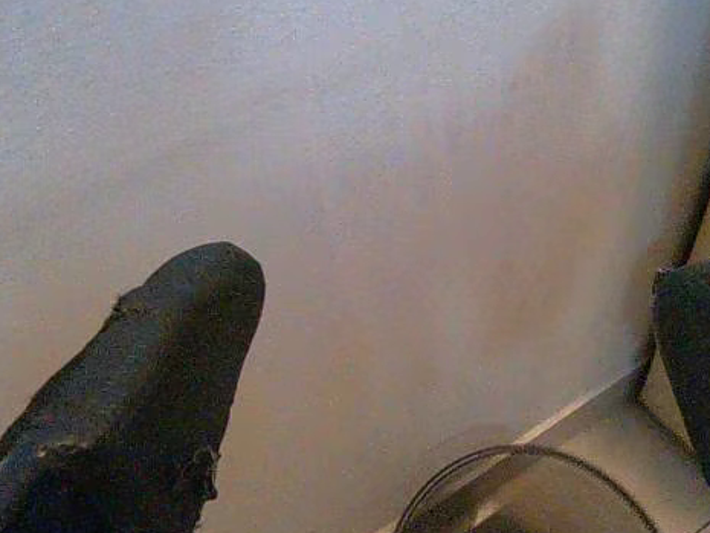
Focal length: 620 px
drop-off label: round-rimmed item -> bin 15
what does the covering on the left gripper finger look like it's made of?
black tape or rubber

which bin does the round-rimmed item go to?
bin 15

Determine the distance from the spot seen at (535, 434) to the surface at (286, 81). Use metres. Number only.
0.632

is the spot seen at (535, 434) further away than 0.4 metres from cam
yes

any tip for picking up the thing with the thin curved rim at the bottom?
grip the rim gently

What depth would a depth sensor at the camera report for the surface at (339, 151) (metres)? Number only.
0.319

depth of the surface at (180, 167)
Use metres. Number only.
0.278

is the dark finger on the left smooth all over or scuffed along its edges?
scuffed and frayed along its edges

